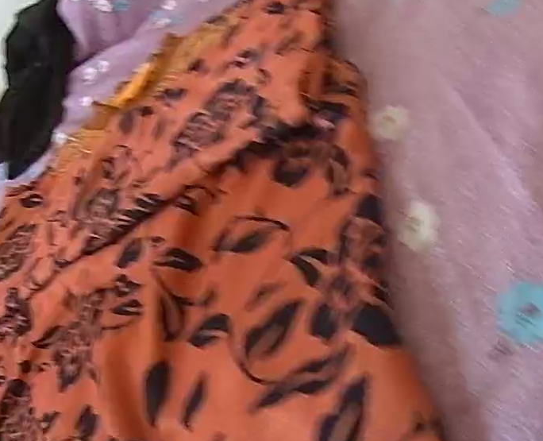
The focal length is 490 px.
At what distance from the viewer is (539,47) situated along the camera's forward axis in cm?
20.3

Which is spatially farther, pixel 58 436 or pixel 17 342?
pixel 17 342

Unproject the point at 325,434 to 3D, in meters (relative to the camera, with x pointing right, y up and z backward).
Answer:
(0.018, -0.070, -0.149)

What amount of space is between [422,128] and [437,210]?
0.05m

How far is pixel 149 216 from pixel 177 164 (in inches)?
1.55

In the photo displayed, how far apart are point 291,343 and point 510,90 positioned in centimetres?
15.0

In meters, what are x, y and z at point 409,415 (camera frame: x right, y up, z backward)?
(0.042, -0.058, -0.135)

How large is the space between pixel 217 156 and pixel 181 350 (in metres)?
0.11

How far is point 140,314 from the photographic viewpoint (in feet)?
0.81

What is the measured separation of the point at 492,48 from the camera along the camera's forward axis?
0.22m

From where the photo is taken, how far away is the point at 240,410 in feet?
0.58

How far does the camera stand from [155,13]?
2.141 ft

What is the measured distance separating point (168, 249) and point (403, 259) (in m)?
0.13

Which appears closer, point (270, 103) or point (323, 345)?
point (323, 345)

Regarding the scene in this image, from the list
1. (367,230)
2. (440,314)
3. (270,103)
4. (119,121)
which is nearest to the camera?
(440,314)

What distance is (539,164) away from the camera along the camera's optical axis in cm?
16.9

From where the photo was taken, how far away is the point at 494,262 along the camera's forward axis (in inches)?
6.11

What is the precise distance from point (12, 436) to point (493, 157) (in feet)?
1.16

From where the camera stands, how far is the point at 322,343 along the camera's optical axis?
0.17 m

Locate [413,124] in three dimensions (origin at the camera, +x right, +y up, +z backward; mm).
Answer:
(65, 47, -219)

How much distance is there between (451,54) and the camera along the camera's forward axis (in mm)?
234

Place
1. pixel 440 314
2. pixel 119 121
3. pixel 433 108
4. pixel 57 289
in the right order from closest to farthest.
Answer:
pixel 440 314
pixel 433 108
pixel 57 289
pixel 119 121

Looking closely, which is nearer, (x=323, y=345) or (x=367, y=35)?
(x=323, y=345)
